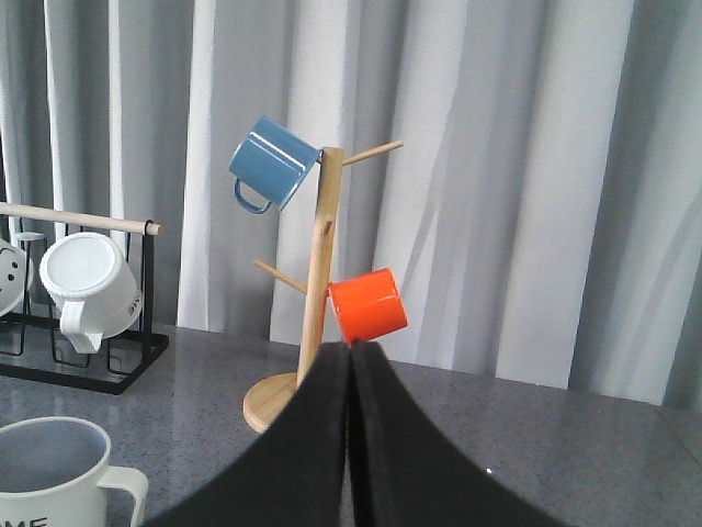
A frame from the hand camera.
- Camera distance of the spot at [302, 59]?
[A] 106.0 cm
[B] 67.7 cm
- B
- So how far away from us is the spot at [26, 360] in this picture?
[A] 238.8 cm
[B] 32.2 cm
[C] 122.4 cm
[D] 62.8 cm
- D
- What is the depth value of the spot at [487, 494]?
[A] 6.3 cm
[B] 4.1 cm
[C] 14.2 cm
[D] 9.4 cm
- A
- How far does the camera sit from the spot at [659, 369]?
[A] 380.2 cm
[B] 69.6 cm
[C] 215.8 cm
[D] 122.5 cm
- B
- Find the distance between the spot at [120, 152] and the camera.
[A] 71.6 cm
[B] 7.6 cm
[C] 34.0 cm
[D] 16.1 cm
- A
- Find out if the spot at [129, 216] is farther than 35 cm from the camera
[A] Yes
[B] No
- A
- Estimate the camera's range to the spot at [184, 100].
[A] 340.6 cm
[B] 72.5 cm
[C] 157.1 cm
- B
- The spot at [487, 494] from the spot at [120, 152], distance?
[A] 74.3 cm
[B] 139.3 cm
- A
